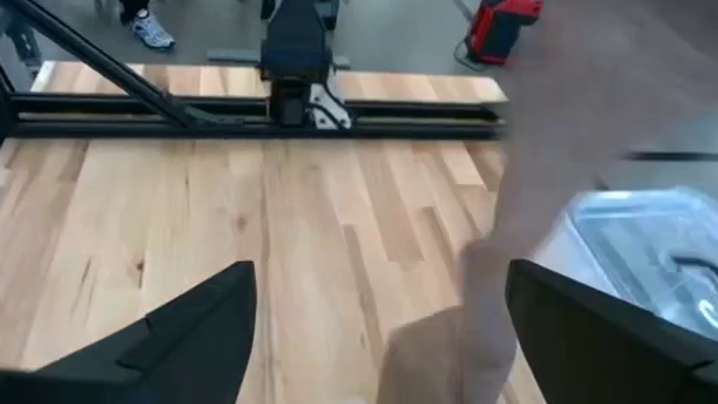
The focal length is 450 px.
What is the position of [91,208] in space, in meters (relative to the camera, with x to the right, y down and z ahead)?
(-0.303, 0.007, 0.490)

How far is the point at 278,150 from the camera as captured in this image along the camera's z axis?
0.612 meters

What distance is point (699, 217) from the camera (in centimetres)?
40.5

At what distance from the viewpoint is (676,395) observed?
0.061 meters

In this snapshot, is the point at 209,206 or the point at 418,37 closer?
the point at 209,206

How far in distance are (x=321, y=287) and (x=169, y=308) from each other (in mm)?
404

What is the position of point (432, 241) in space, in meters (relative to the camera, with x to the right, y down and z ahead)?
(0.089, 0.048, 0.545)

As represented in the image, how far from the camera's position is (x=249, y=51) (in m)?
2.204

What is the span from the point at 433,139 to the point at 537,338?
0.610 metres

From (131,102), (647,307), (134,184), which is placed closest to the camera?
(647,307)

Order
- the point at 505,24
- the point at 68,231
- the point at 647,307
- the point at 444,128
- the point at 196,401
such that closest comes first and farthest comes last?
the point at 196,401 → the point at 647,307 → the point at 68,231 → the point at 444,128 → the point at 505,24

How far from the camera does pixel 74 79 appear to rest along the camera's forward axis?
631 mm

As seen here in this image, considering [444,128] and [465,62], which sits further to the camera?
[465,62]

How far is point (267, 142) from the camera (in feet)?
2.032

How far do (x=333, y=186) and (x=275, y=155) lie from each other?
3.64 inches

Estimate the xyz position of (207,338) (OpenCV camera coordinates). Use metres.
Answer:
(-0.025, 0.023, 0.073)

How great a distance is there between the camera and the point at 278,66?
545 millimetres

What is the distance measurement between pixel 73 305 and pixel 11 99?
31.0cm

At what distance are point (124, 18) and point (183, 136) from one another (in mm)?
2061

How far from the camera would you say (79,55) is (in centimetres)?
48.7

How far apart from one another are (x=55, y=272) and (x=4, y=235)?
7.8 centimetres

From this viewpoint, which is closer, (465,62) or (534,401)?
(534,401)

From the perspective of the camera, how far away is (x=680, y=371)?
60mm
